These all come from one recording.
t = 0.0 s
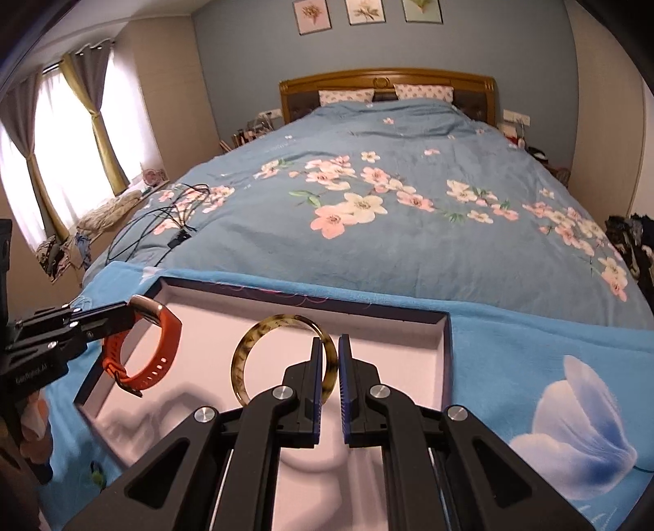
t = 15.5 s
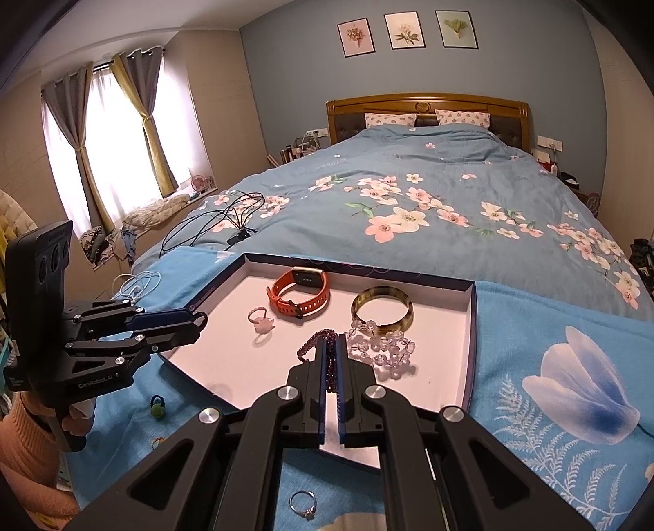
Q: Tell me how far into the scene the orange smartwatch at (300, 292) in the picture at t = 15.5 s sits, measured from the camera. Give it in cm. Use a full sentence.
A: The orange smartwatch at (300, 292) in the picture at t = 15.5 s lies at roughly 29.7 centimeters from the camera.
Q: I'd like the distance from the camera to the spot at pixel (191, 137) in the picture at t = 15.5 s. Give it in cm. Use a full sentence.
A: The spot at pixel (191, 137) in the picture at t = 15.5 s is at a depth of 195.6 centimeters.
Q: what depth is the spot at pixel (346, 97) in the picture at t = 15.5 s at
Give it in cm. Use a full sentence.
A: The depth of the spot at pixel (346, 97) in the picture at t = 15.5 s is 186.4 centimeters.
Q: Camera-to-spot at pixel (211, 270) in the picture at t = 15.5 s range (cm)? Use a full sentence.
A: Judging by eye, the spot at pixel (211, 270) in the picture at t = 15.5 s is 36.6 centimeters from the camera.
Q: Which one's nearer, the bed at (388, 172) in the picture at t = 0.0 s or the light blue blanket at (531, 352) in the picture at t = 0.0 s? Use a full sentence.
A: Between the bed at (388, 172) in the picture at t = 0.0 s and the light blue blanket at (531, 352) in the picture at t = 0.0 s, the lens is nearest to the light blue blanket.
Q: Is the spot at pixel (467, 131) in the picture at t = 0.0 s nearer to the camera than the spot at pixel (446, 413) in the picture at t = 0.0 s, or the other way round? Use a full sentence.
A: Of the spot at pixel (446, 413) in the picture at t = 0.0 s and the spot at pixel (467, 131) in the picture at t = 0.0 s, the camera is closer to the spot at pixel (446, 413) in the picture at t = 0.0 s.
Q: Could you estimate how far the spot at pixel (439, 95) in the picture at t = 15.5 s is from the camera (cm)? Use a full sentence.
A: The depth at the spot at pixel (439, 95) in the picture at t = 15.5 s is 143.5 centimeters.
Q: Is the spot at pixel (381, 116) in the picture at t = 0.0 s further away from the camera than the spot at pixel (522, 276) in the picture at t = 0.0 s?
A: yes
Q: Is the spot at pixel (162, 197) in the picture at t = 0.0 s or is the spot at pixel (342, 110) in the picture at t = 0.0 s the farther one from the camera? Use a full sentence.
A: In terms of distance to the camera, between the spot at pixel (162, 197) in the picture at t = 0.0 s and the spot at pixel (342, 110) in the picture at t = 0.0 s the larger belongs to the spot at pixel (342, 110) in the picture at t = 0.0 s.
